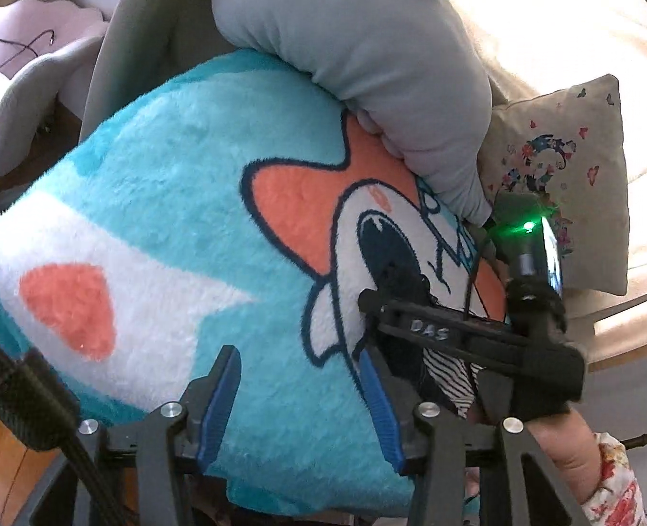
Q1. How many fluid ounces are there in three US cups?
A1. There are 24 US fluid ounces in three US cups.

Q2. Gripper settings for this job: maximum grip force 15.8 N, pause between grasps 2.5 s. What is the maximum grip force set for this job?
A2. The maximum grip force is set to 15.8 N.

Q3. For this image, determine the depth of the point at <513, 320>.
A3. 12.8 cm.

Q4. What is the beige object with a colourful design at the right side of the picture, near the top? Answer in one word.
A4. Pillow

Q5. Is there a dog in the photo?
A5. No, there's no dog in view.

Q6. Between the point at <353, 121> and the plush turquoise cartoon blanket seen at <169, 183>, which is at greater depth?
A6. The point at <353, 121>.

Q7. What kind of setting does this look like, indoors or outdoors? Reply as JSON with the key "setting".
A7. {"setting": "indoors"}

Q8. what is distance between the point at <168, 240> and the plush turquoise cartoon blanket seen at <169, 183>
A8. 3.8 cm.

